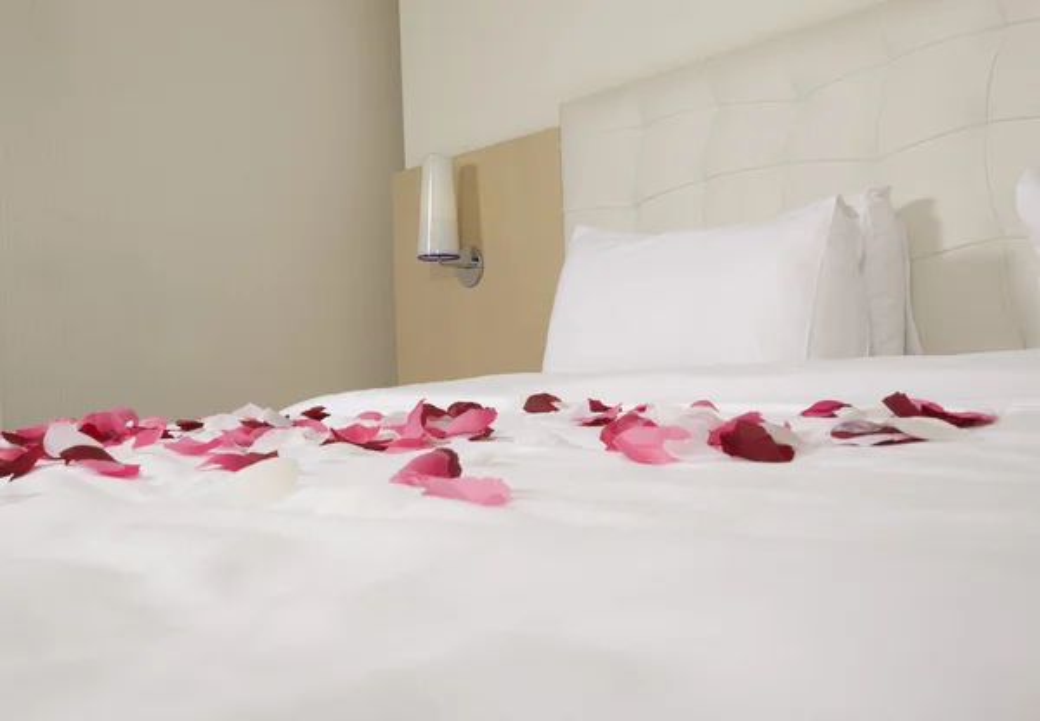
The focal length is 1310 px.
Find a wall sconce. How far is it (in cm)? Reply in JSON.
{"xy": [444, 224], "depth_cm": 346.4}
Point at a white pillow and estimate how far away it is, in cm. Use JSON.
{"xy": [713, 295], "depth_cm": 249.2}
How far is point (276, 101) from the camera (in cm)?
364.3
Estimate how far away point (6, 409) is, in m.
3.004
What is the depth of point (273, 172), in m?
3.630
